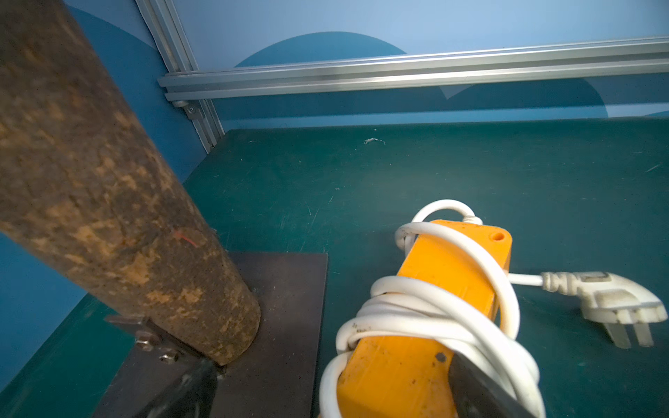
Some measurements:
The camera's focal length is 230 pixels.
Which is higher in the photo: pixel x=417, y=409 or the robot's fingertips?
the robot's fingertips
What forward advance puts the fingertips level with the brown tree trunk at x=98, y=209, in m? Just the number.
0.007
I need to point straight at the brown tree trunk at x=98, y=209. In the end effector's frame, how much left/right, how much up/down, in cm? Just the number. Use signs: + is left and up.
[7.4, 5.9]
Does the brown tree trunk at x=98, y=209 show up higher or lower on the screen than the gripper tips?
higher
